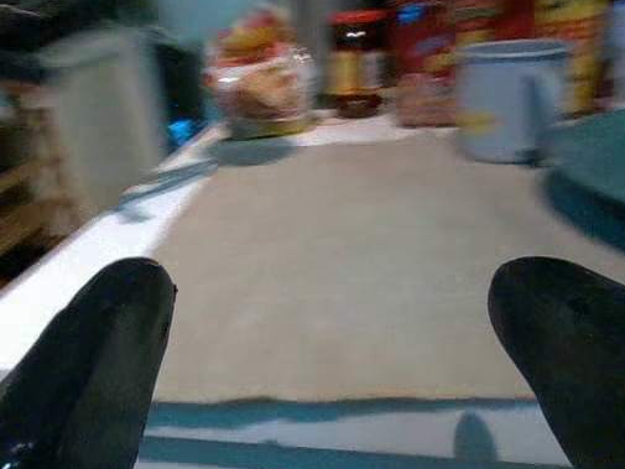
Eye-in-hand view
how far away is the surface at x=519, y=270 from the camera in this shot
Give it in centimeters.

9.4 cm.

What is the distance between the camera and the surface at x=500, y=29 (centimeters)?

The depth is 45.8 cm.

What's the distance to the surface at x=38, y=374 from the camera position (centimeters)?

Looks like 6.2 cm.

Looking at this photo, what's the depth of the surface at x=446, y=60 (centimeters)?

Somewhere near 47.6 cm.

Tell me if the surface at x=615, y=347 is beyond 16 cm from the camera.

No.

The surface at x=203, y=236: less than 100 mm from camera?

No.

